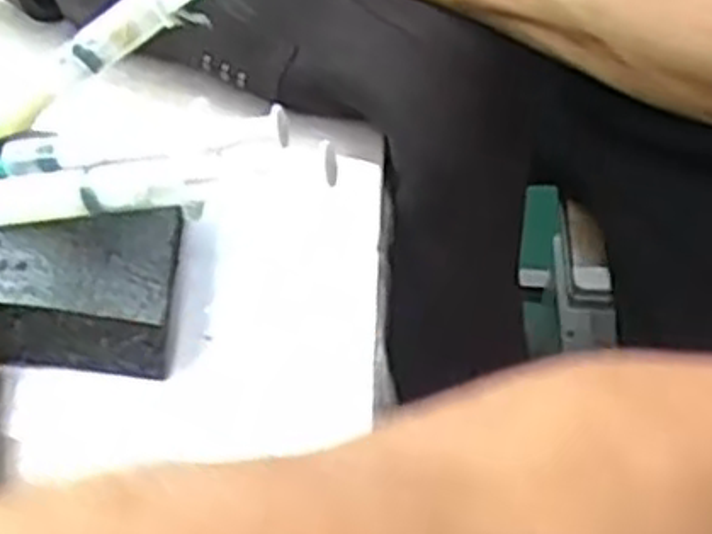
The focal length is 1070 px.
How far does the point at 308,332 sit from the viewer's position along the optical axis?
535mm

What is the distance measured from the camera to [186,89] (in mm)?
513

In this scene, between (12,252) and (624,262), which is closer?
(12,252)

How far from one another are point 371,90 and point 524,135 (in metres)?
0.12

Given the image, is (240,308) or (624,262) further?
(624,262)

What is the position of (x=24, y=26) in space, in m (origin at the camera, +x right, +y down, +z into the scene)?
(-0.164, -0.119, 0.546)

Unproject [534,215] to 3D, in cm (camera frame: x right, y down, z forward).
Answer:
(15.8, -4.5, 94.3)

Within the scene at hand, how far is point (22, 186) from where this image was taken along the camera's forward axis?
40.0cm

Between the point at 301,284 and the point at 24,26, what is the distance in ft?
0.62

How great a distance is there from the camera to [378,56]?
506 mm

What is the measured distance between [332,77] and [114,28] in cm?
10.9

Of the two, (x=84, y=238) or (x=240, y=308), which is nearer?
(x=84, y=238)

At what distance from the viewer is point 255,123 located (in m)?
0.49

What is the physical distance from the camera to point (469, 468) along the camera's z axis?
21.5 centimetres

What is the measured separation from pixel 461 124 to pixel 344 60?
78mm

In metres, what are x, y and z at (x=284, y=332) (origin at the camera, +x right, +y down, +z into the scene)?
(-0.035, 0.032, 0.531)

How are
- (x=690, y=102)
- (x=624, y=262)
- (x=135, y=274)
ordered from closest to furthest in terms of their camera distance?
(x=135, y=274) → (x=690, y=102) → (x=624, y=262)

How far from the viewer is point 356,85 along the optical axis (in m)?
0.50

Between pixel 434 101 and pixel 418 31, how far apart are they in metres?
0.03

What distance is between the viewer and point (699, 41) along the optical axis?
482 millimetres

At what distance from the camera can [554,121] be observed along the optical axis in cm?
76.9

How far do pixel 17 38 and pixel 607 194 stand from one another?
1.559 feet

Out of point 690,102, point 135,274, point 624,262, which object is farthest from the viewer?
point 624,262
